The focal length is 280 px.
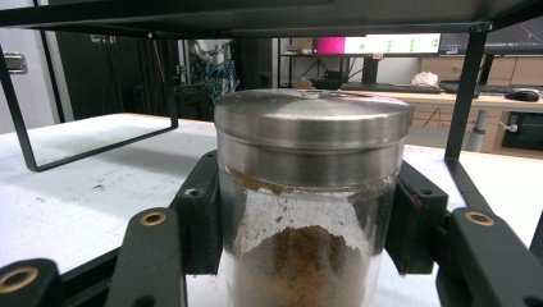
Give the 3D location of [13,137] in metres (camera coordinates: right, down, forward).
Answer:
(-0.378, -0.022, 0.405)

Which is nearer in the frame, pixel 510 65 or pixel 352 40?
pixel 352 40

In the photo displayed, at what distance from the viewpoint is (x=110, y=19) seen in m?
0.201

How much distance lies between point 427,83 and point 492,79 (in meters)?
1.109

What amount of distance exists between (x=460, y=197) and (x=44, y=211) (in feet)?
1.098

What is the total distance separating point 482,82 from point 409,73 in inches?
53.26

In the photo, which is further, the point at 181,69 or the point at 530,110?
the point at 181,69

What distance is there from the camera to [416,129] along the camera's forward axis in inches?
59.54

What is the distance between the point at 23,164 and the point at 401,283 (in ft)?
1.238

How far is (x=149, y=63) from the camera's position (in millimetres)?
1840

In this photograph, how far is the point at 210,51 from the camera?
2511 millimetres

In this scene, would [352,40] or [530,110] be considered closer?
[530,110]

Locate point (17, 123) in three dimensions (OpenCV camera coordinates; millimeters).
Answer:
(-243, -28, 264)

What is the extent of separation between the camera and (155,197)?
0.231 metres

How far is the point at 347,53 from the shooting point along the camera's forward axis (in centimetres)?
143.0

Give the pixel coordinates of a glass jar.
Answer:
[310,211]

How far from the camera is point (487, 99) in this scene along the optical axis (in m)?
1.038

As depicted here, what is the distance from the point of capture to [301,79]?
309.3cm
